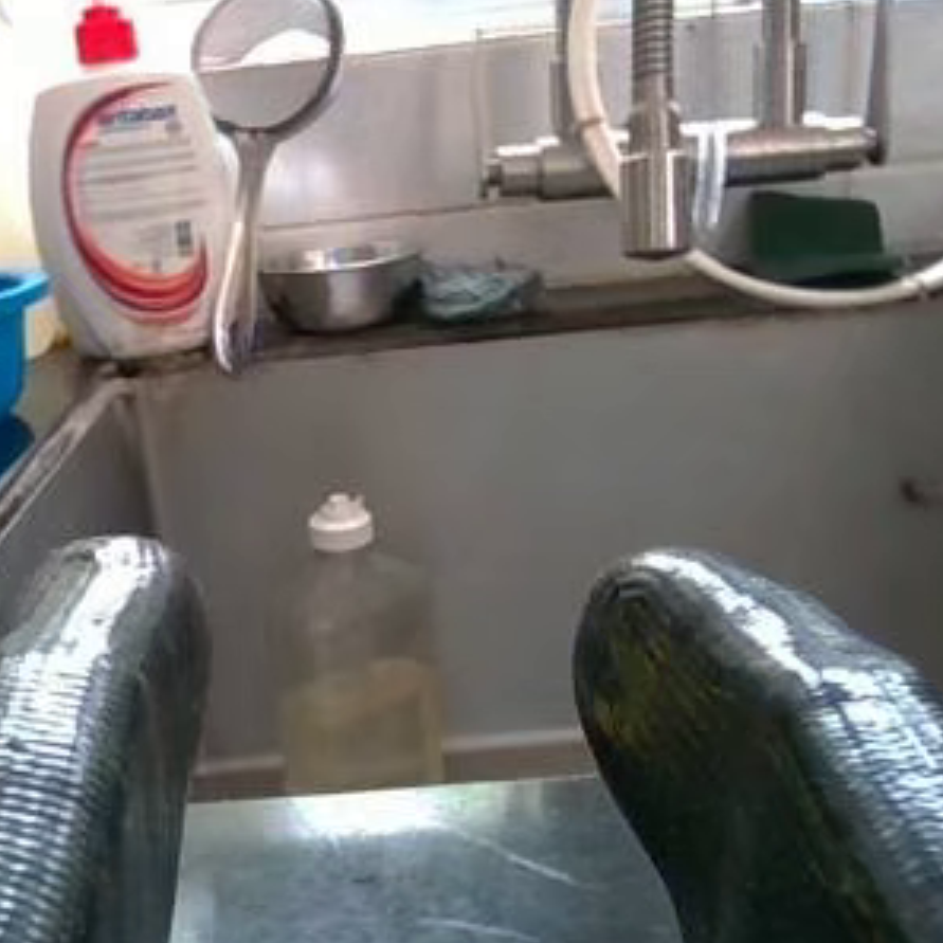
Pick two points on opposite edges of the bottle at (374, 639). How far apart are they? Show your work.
Actual size ≈ 7.2 cm
Edge pixels: (278, 647), (430, 635)
Apparent size = √((430 − 278)² + (647 − 635)²) = 152 px
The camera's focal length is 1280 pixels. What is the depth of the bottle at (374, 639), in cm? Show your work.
Distance from the camera = focal length × actual size ÷ apparent size = 1280 × 7.2 ÷ 152 = 60.6 cm
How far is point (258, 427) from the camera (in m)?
0.622
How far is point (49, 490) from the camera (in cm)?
46.9
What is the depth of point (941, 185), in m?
0.628
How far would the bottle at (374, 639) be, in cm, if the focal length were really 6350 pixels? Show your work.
Distance from the camera = focal length × actual size ÷ apparent size = 6350 × 7.2 ÷ 152 = 300.8 cm
